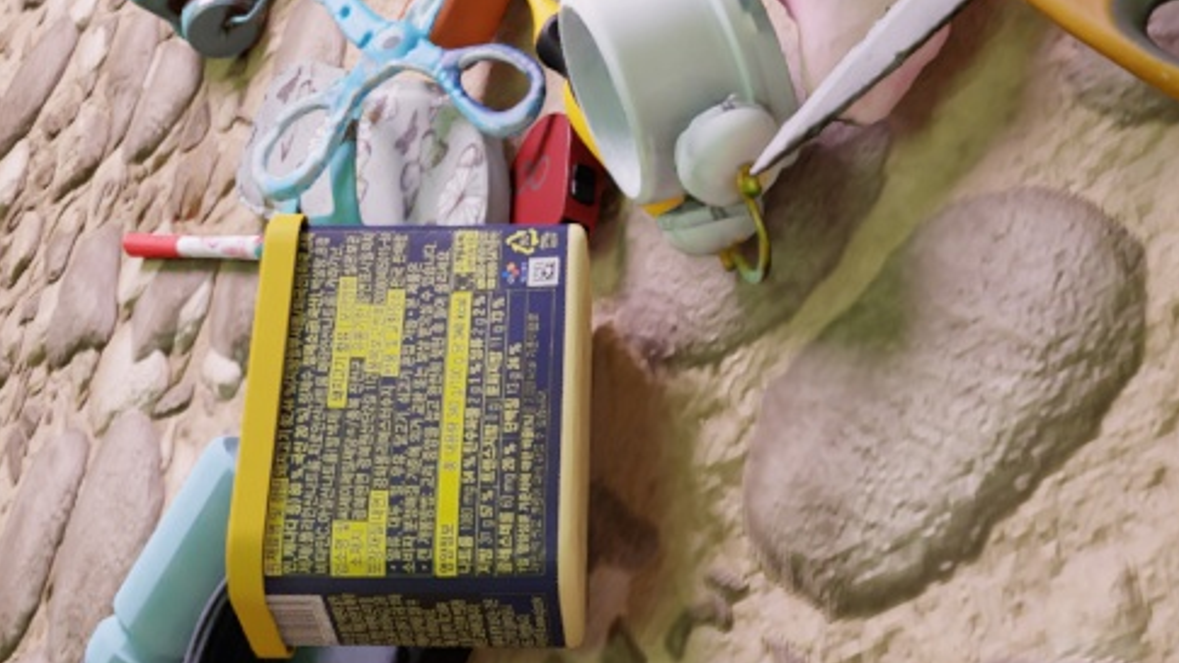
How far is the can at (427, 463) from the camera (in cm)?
72.1
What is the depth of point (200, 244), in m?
1.034
